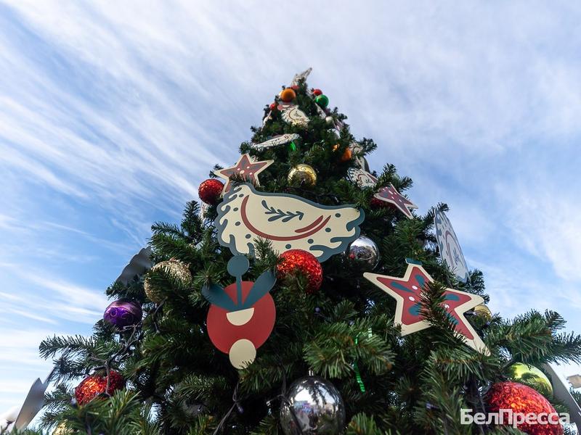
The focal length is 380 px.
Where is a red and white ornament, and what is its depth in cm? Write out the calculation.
Location: (241, 313)
Opposite edges: (237, 367), (244, 257)
Apparent size = sqrt((244 - 237)^2 + (367 - 257)^2) = 110 px
Actual size ≈ 35.1 cm
Depth = focal length * actual size / apparent size = 380 * 35.1 / 110 = 121.3 cm
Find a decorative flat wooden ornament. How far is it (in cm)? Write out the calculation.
Location: (284, 222)
Opposite edges: (217, 217), (358, 230)
Apparent size = sqrt((358 - 217)^2 + (230 - 217)^2) = 142 px
Actual size ≈ 63.9 cm
Depth = focal length * actual size / apparent size = 380 * 63.9 / 142 = 171.0 cm
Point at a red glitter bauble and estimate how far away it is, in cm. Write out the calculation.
Location: (98, 386)
Opposite edges: (75, 395), (122, 377)
Apparent size = sqrt((122 - 75)^2 + (395 - 377)^2) = 50 px
Actual size ≈ 17.7 cm
Depth = focal length * actual size / apparent size = 380 * 17.7 / 50 = 134.5 cm
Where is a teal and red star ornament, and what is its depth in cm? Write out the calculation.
Location: (412, 304)
Opposite edges: (367, 272), (489, 351)
Apparent size = sqrt((489 - 367)^2 + (351 - 272)^2) = 145 px
Actual size ≈ 47.7 cm
Depth = focal length * actual size / apparent size = 380 * 47.7 / 145 = 125.0 cm
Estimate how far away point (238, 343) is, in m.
1.18
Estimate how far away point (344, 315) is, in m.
1.30
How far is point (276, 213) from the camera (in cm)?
176.5
